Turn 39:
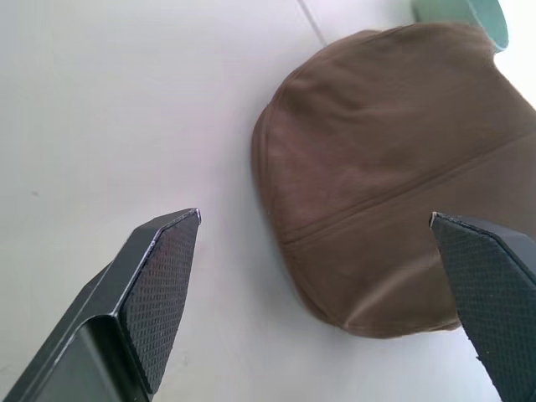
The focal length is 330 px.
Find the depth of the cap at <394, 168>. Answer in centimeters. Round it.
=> approx. 20 cm
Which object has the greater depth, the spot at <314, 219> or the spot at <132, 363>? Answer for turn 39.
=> the spot at <314, 219>
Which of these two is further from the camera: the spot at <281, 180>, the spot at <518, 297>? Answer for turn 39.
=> the spot at <281, 180>
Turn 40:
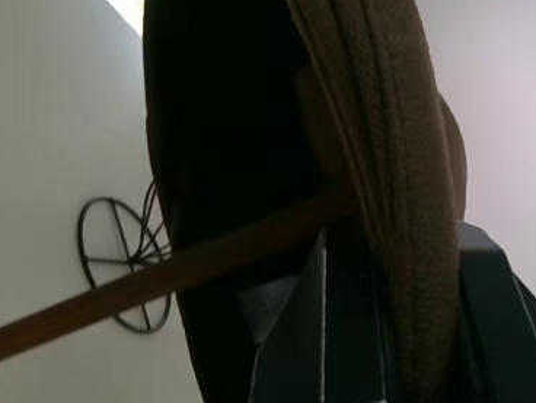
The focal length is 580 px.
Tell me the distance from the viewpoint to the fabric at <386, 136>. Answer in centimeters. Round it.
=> approx. 7 cm
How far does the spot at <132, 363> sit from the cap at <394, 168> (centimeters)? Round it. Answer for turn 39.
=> approx. 18 cm
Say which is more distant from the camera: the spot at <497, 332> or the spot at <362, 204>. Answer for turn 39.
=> the spot at <362, 204>
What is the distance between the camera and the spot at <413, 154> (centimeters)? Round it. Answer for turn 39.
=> approx. 21 cm
